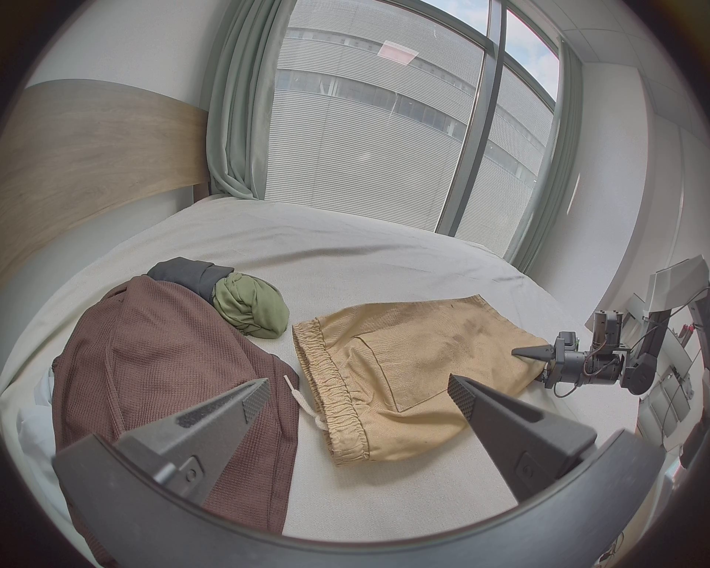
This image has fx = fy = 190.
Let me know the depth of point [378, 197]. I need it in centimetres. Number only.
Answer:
120.9
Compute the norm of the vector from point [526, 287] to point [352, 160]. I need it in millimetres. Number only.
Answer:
1208
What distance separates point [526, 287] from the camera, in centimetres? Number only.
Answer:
75.0
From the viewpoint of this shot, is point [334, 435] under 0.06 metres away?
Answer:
no
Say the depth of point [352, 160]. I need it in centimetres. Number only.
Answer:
106.1
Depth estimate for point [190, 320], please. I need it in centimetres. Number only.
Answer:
18.3
